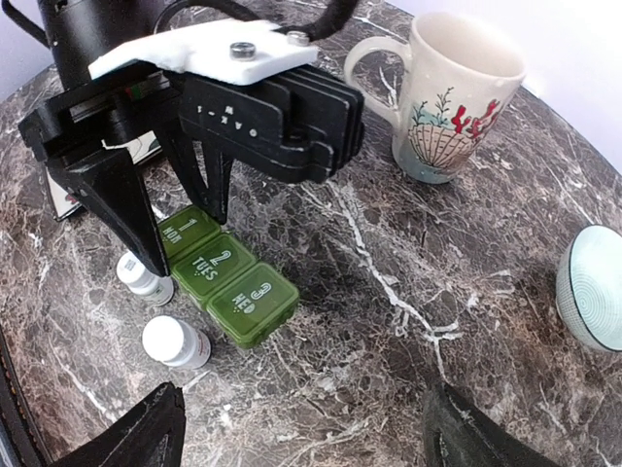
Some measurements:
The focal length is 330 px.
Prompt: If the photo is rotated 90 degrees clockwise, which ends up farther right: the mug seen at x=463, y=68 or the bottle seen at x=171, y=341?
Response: the mug

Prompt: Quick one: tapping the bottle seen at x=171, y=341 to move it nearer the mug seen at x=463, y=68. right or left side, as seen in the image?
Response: left

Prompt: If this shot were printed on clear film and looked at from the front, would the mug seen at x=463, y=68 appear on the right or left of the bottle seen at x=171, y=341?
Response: right

